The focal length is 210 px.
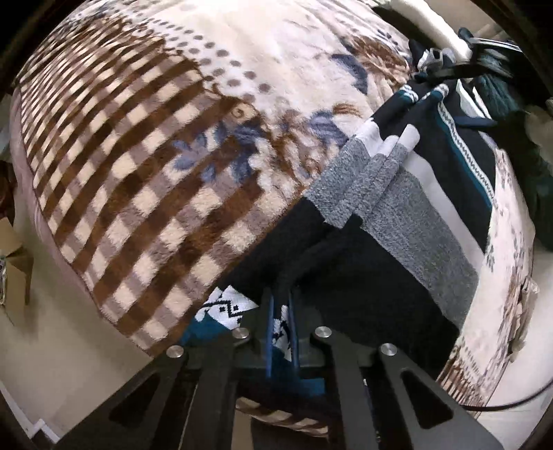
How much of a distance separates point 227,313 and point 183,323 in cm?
2.8

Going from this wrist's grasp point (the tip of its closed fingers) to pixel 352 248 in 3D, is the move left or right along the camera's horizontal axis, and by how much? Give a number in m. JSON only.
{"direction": "right", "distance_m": 0.047}

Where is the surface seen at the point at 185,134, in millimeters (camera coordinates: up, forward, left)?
(59, 109, 54)

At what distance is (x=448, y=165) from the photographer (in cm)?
12.9

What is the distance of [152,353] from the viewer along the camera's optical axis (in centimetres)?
9.7

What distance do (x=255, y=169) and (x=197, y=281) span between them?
2.77 inches

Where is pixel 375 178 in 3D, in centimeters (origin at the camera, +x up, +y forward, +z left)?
(3.6, 12.3, -6.4)

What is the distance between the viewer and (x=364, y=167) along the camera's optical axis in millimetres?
128

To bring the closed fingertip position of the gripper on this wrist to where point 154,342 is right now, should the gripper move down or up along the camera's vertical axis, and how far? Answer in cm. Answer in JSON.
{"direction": "down", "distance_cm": 2.9}

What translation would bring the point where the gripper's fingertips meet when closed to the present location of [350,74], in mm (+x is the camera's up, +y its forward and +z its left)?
(181, 15, -69)

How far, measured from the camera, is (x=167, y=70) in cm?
10.6

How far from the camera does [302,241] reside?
11.7cm

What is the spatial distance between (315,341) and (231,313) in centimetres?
5.0

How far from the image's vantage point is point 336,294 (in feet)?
0.394

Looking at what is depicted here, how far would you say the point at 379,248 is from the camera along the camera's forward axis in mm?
125

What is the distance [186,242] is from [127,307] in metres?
0.055

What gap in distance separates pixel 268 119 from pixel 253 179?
0.043 meters

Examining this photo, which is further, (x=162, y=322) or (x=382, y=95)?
(x=382, y=95)

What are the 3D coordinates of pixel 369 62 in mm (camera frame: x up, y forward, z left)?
(185, 157, -102)

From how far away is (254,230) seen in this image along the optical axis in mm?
115

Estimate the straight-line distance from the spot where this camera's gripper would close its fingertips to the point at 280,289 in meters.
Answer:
0.022

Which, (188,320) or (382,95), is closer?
(188,320)

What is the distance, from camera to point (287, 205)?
12.1cm

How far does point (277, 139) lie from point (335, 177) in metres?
0.043

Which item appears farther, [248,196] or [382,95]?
[382,95]
